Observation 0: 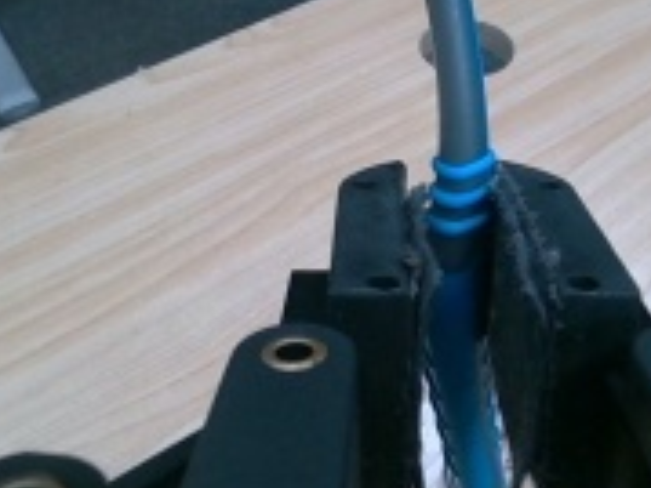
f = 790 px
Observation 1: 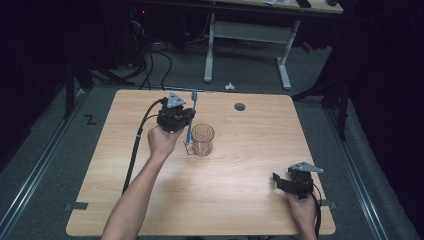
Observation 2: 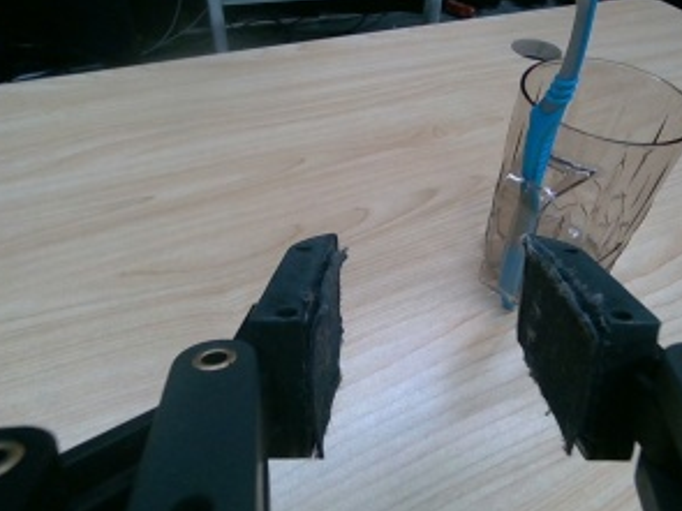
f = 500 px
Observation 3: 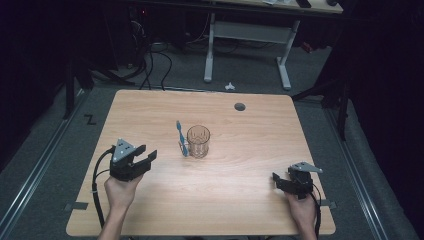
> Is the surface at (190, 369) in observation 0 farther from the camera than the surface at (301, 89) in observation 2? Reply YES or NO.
NO
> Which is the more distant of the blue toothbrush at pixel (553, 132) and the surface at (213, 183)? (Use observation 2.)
The surface at (213, 183)
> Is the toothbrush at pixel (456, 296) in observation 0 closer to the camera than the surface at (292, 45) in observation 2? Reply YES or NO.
YES
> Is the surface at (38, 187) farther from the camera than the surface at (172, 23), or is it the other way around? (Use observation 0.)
The surface at (172, 23)
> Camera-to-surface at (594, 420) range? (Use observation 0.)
Approximately 8.0 cm
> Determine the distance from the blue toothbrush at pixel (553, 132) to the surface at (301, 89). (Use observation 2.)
Approximately 27.1 cm
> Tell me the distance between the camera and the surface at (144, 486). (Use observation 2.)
Approximately 5.1 cm
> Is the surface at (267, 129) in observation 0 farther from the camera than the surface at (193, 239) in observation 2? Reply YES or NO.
YES
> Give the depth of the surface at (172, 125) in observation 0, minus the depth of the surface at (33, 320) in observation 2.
12.2 cm
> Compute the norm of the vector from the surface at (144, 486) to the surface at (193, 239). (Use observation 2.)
Approximately 25.0 cm
